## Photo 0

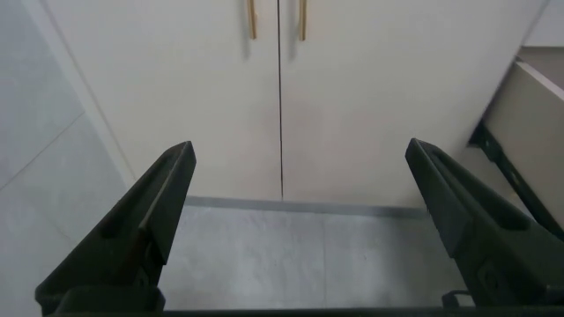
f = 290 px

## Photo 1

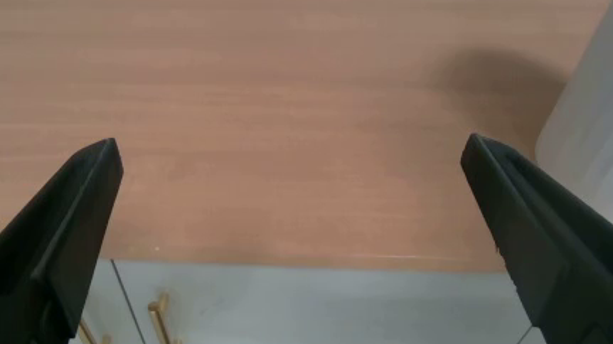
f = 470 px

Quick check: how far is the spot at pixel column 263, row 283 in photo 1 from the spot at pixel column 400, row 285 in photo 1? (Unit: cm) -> About 11.7 centimeters
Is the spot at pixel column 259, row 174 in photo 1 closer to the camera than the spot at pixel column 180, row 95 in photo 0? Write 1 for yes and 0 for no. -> 1
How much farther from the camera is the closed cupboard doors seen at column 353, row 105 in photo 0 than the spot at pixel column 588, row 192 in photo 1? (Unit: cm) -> 19.0 centimeters
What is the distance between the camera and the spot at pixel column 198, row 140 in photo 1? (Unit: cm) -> About 46.3 centimeters
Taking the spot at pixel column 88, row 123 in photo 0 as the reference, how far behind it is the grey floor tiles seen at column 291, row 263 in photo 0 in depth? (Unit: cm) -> About 17.0 centimeters
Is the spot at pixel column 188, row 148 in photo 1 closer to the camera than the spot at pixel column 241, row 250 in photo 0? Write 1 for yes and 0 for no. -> 1
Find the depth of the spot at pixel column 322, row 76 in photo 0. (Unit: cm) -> About 55.8 centimeters
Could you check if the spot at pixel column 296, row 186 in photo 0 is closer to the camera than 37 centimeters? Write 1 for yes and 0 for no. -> 0
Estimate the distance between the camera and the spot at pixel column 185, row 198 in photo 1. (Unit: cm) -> About 40.2 centimeters
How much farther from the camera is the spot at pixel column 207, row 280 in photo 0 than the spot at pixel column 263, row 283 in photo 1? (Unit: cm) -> 40.2 centimeters
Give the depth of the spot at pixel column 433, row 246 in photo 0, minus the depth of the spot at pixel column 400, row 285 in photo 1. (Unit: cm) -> 45.4 centimeters
